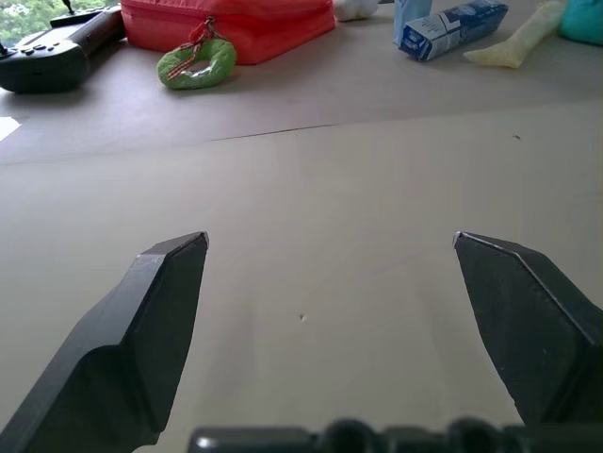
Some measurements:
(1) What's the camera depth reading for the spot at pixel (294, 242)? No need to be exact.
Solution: 17 cm.
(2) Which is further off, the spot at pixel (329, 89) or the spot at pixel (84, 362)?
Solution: The spot at pixel (329, 89).
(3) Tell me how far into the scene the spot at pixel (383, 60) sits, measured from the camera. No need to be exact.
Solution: 35 cm.
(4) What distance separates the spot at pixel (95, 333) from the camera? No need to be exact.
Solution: 6 cm.
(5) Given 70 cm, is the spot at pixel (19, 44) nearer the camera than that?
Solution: Yes.
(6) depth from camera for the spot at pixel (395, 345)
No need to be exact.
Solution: 13 cm.
